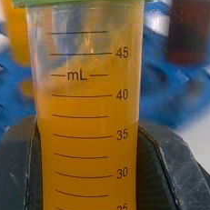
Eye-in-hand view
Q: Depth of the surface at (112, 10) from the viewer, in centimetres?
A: 8
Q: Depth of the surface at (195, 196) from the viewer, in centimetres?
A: 7
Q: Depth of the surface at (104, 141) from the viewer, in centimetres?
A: 8
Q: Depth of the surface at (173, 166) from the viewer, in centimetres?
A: 8
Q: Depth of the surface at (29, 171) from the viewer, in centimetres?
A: 7
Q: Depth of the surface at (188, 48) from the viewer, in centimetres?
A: 21
